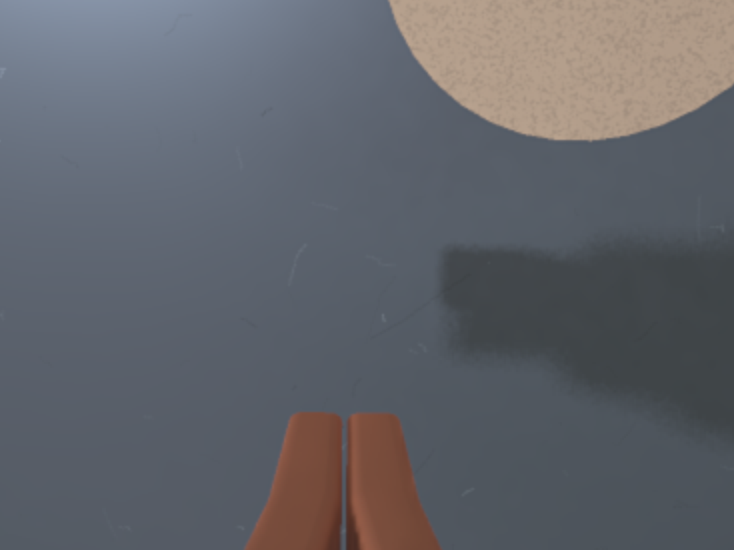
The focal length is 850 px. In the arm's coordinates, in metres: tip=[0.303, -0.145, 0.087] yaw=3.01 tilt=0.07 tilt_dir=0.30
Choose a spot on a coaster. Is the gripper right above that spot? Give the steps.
Coaster: at (597, 9)
Spot straight below the gripper: (364, 242)
Gap right in the image ≈ 0.046 m
Gap up in the image ≈ 0.059 m
Image right, in the arm's axes = (cos(yaw), sin(yaw)) = (cos(3.01), sin(3.01)) = (-0.991, 0.131)
Image up, in the arm's axes = (-sin(yaw), cos(yaw)) = (-0.131, -0.991)
Move = gap right × image right + gap up × image up = 0.046 × (-0.991, 0.131) + 0.059 × (-0.131, -0.991) = (-0.053, -0.052) m
Goal = tip + move = (0.303, -0.145) + (-0.053, -0.052) = (0.250, -0.197) m
Distance to move = √((-0.053)² + (-0.052)²) = 0.074 m
Lined up (within 0.02 m)? 0.074 ≥ 0.02, so no
